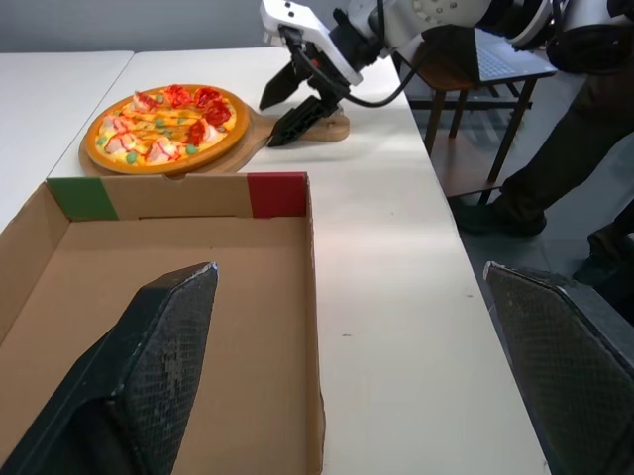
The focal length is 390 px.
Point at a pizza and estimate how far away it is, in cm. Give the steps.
Position in the image: (163, 126)
Edges: (94, 140), (236, 111)
Span in the image = √((236 − 94)² + (140 − 111)²) = 145 px
True span ≈ 14.2 cm
Depth = focal length × true span ÷ span in the image = 390 × 14.2 ÷ 145 = 38.2 cm
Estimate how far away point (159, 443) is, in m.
0.066
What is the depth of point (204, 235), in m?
0.321
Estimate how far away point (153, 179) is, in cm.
30.8
